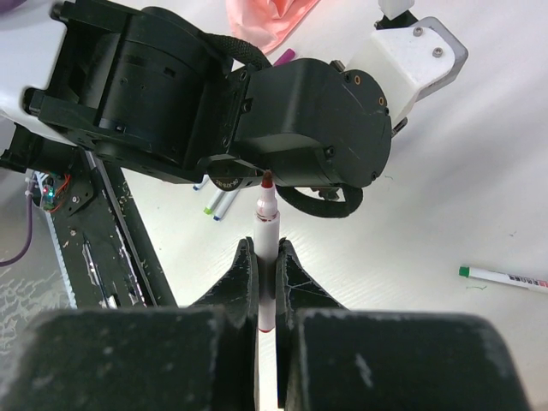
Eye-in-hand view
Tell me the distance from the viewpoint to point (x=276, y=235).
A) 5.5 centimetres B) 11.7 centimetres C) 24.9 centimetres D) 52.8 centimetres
B) 11.7 centimetres
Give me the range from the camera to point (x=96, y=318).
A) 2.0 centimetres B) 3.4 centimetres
B) 3.4 centimetres
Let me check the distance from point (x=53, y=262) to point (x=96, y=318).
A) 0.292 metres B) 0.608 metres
B) 0.608 metres
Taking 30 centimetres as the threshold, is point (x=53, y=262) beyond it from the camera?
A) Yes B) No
A) Yes
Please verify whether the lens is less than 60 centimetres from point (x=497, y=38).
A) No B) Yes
B) Yes
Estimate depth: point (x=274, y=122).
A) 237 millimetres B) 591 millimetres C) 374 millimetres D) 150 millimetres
D) 150 millimetres
